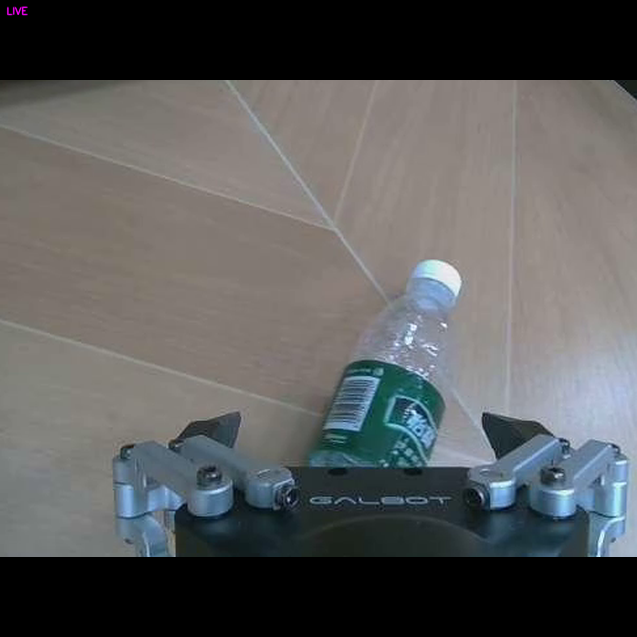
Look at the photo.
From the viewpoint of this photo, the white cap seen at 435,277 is 31.6 cm away.
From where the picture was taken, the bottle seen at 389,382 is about 25.7 cm away.
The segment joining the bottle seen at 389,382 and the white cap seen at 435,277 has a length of 9.0 cm.
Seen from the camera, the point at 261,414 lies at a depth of 30.0 cm.
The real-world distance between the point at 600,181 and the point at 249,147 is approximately 33.0 cm.
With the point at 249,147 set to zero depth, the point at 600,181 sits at 6.8 cm.
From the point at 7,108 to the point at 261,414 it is 29.6 cm.
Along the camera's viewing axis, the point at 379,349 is 27.4 cm out.
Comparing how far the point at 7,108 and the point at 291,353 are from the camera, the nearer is the point at 291,353.
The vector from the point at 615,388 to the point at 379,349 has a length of 19.9 cm.
